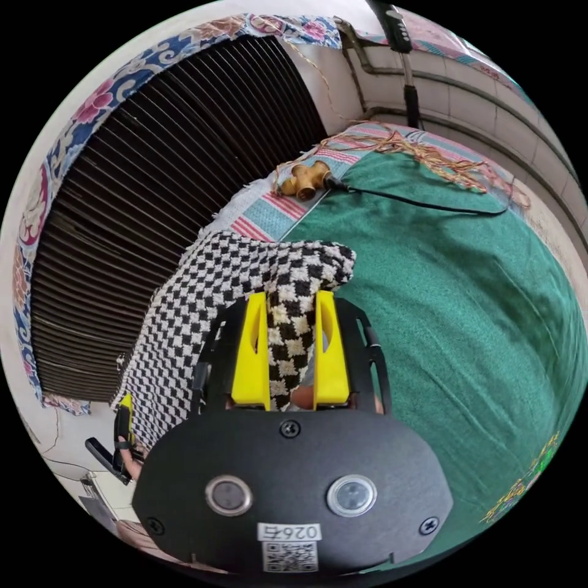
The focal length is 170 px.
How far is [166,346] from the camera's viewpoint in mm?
235

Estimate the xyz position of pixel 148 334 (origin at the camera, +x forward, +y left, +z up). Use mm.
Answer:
(258, 274, -66)

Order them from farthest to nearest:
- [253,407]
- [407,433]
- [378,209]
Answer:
[378,209] > [253,407] > [407,433]

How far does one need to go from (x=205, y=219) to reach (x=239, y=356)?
448 mm

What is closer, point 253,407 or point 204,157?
point 253,407

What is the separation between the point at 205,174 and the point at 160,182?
11.0 cm

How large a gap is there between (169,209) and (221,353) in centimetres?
42.6

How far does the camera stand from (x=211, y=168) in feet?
1.050

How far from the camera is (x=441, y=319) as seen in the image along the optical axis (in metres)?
0.173

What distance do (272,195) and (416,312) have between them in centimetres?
36.7

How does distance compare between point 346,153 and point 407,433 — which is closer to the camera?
point 407,433

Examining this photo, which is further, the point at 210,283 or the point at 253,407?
the point at 210,283

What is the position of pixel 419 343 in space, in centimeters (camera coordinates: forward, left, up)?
(17.8, -16.1, -5.5)

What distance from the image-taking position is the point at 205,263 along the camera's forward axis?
0.286 metres

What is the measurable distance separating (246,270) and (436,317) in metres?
0.273

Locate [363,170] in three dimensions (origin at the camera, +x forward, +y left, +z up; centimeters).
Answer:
(27.6, -14.7, 26.3)

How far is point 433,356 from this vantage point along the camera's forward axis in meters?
0.165

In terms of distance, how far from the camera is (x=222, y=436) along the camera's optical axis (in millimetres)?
42

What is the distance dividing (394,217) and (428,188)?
96mm

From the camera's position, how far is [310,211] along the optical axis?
318 mm

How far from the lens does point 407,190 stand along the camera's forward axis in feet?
0.740

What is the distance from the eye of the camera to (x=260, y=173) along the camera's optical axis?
0.407m

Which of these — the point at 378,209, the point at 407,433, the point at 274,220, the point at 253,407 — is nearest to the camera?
the point at 407,433
